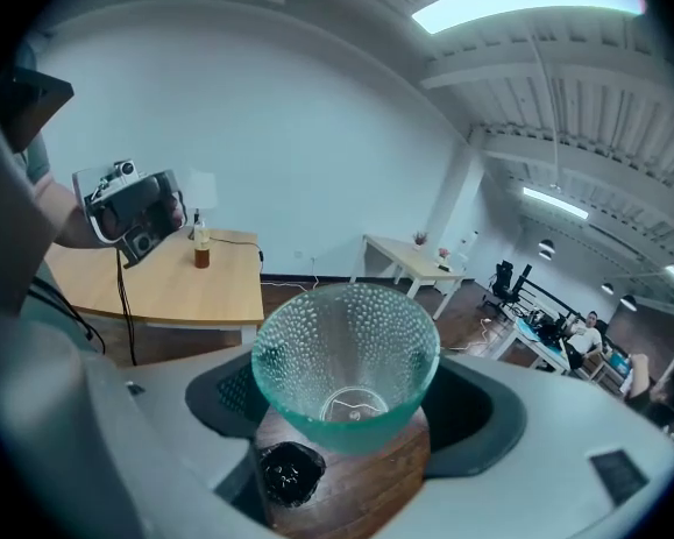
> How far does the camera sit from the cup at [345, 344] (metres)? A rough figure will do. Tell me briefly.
In this image, the depth of the cup at [345, 344] is roughly 0.1 m.
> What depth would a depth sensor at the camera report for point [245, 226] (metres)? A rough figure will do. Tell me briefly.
The z-distance from the camera to point [245, 226] is 1.5 m.
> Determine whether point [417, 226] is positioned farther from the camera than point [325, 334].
Yes
